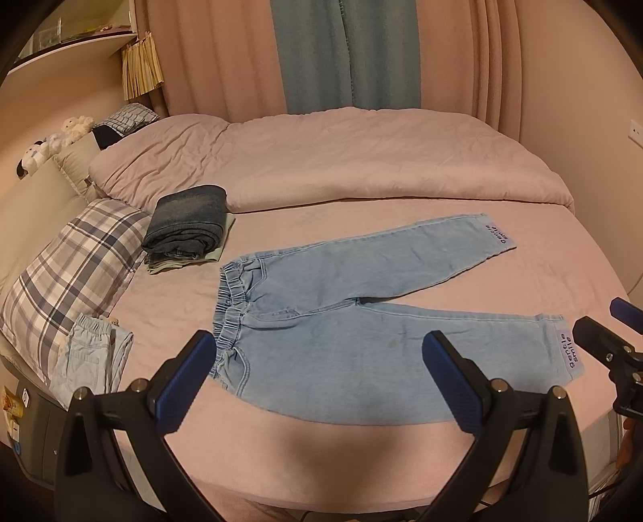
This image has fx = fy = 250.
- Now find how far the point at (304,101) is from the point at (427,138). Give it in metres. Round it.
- about 0.72 m
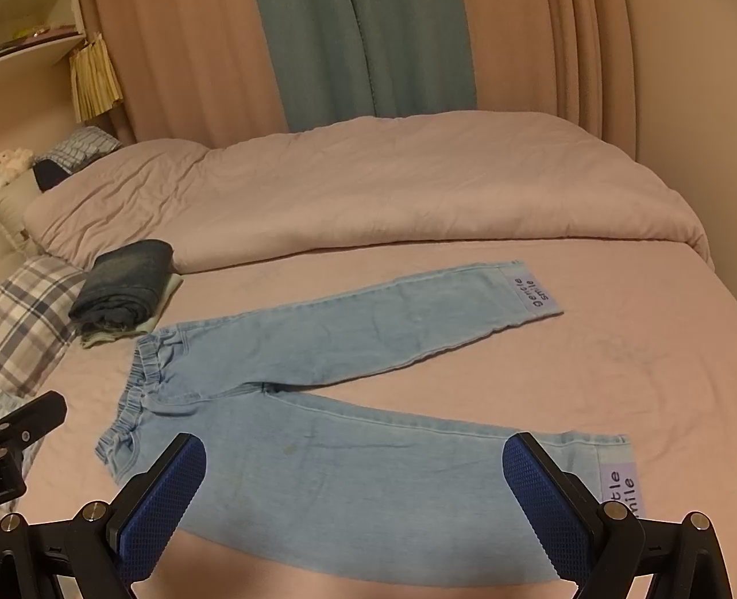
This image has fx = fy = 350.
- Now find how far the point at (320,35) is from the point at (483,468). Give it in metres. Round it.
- about 1.39 m
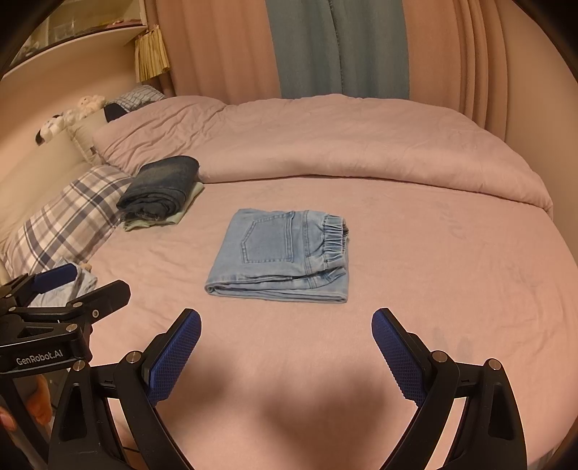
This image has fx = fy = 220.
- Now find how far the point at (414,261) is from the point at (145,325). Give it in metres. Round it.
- about 0.46 m
